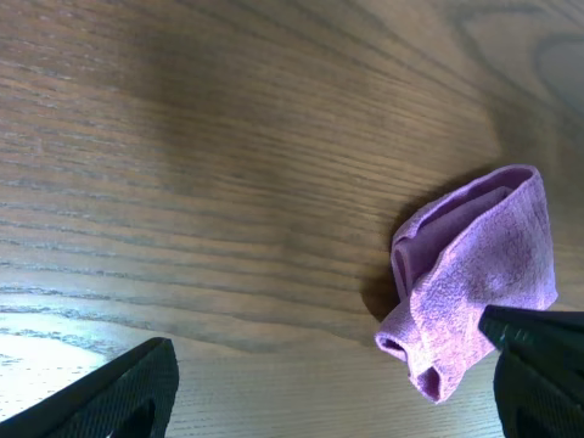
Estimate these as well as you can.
Q1. Let me know the depth of the surface at [343, 169].
A1. 26.4 cm.

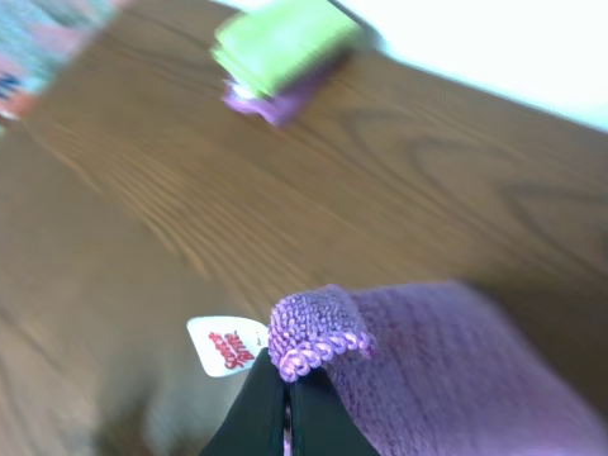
Q2. Let me know the depth of the surface at [165, 380].
A2. 42.2 cm.

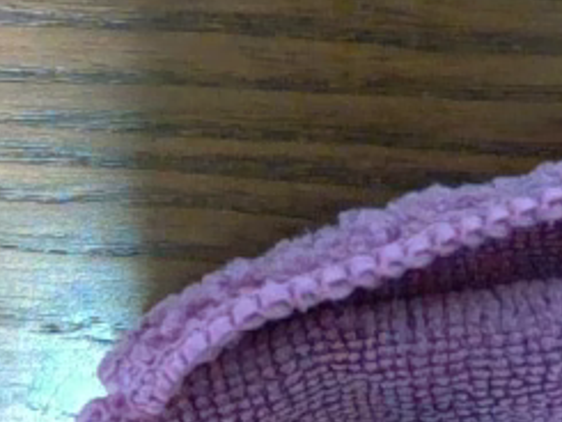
Q3. Let me know the depth of the surface at [510, 92].
A3. 8.2 cm.

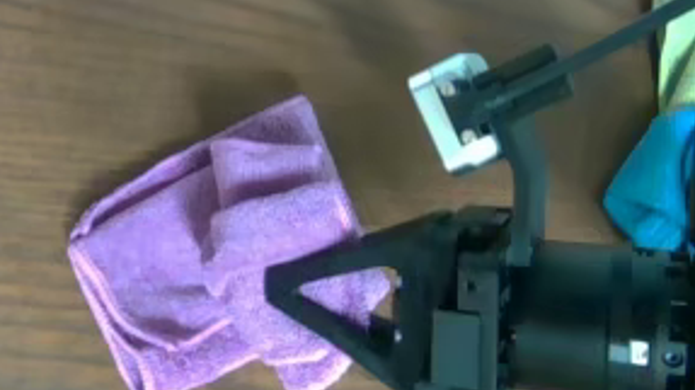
Q4. Let me know the depth of the surface at [1, 262].
A4. 36.2 cm.

